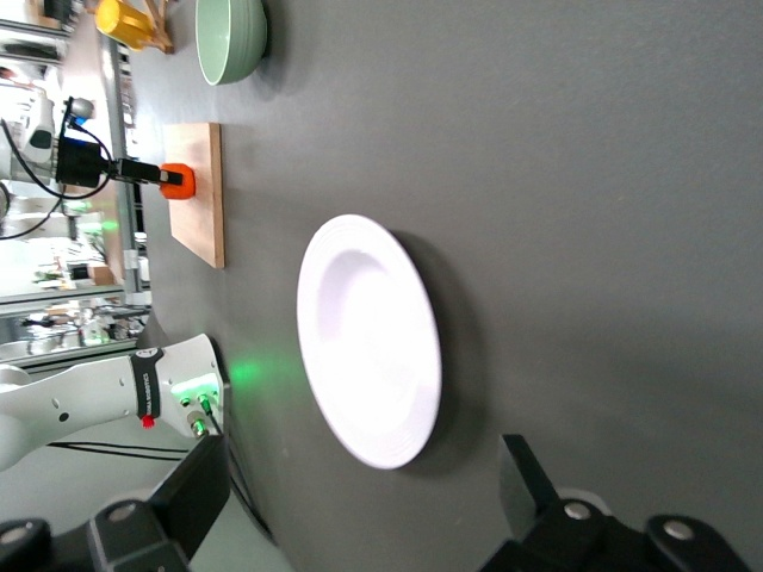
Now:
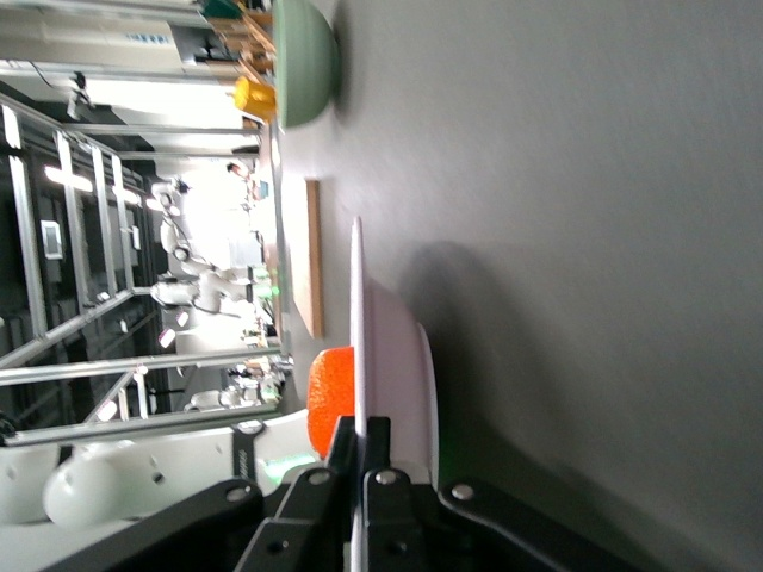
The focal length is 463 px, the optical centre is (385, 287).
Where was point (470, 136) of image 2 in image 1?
[420, 138]
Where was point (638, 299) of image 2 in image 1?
[510, 229]
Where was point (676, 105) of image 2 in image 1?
[529, 157]
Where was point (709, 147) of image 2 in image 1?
[539, 175]
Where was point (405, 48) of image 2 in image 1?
[363, 61]
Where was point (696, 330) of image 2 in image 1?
[530, 240]
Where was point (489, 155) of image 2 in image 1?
[434, 153]
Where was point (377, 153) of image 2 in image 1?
[323, 124]
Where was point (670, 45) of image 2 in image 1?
[528, 133]
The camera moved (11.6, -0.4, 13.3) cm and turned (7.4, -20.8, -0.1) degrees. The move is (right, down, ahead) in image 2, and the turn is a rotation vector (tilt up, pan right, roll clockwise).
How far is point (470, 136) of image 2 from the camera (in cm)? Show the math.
In image 1: (420, 138)
Lens distortion: small
Corrected for the turn = (420, 138) rotated by (-7.4, 20.8, 0.1) degrees = (598, 191)
Parallax in x = 598 − 470 = 128 px
Pixels from centre = 598 − 385 = 213 px
Depth = (focal length × move right − pixels from centre × move ahead) / parallax = (463 × 11.6 − 213 × 13.3) / 128 = (5370.8 − 2832.9) / 128 = 2537.9 / 128 = 19.8 cm
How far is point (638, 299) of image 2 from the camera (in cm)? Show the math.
In image 1: (510, 229)
Lens distortion: small
Corrected for the turn = (510, 229) rotated by (-7.4, 20.8, 0.1) degrees = (718, 285)
Parallax in x = 718 − 638 = 80 px
Pixels from centre = 718 − 385 = 333 px
Depth = (focal length × move right − pixels from centre × move ahead) / parallax = (463 × 11.6 − 333 × 13.3) / 80 = (5370.8 − 4428.9) / 80 = 941.9 / 80 = 11.8 cm
